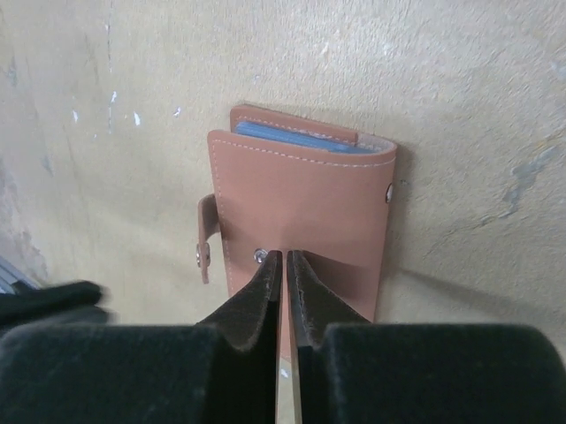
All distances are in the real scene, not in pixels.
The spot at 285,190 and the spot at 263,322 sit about 6.8 centimetres from each other.
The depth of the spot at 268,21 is 14.2 centimetres.
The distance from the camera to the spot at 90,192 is 28.3 centimetres.
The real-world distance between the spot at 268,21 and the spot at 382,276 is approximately 10.6 centimetres.
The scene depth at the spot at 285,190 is 14.1 centimetres.
